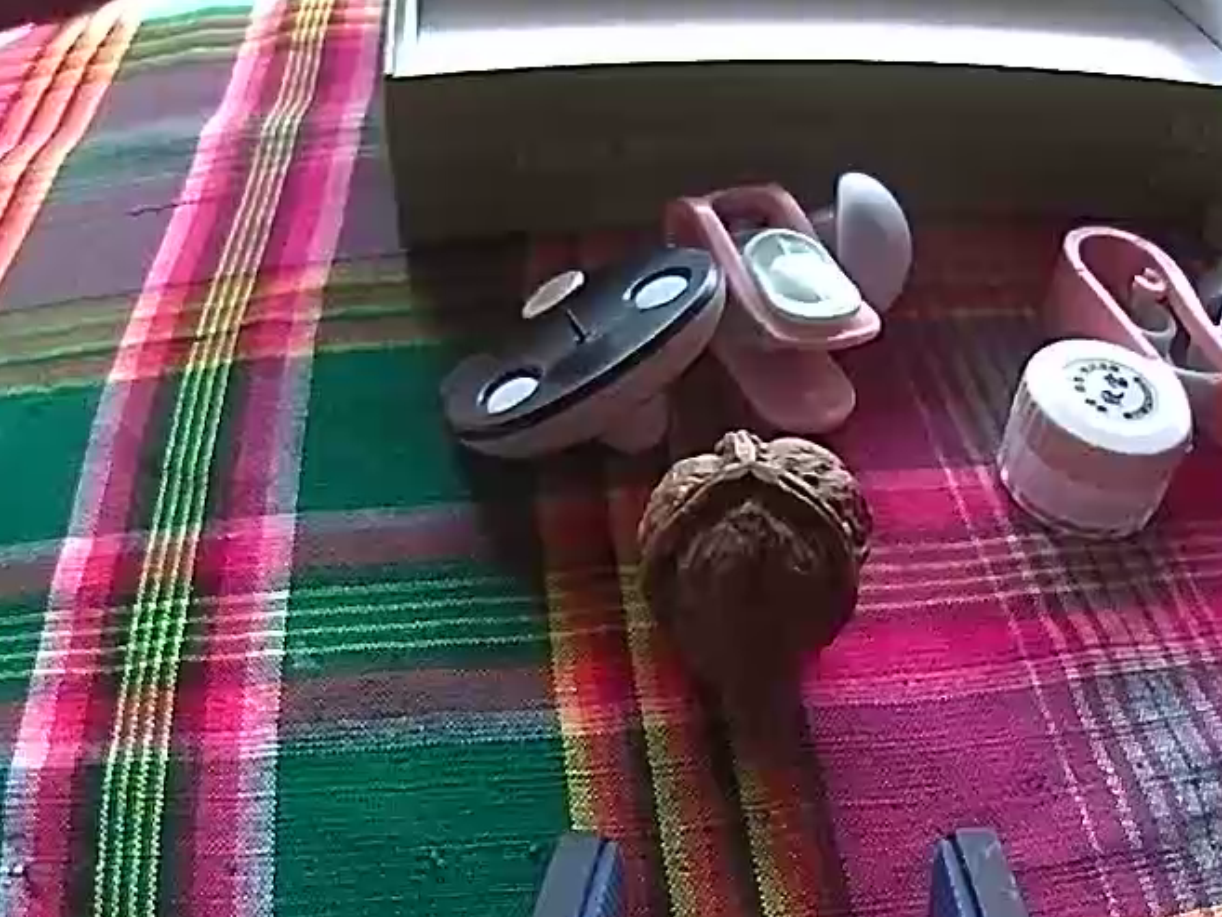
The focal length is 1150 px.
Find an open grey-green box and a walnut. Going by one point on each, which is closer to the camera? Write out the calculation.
Open grey-green box: pixel (906, 129), depth ~ 20.4 cm
Walnut: pixel (757, 547), depth ~ 12.6 cm
Comparison: 12.6 < 20.4
Closer to the camera: walnut
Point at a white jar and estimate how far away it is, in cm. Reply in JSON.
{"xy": [1096, 436], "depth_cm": 15.8}
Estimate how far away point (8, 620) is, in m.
0.14
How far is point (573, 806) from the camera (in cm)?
13.5
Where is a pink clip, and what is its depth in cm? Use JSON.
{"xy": [1148, 315], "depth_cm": 19.2}
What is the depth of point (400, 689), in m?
0.14
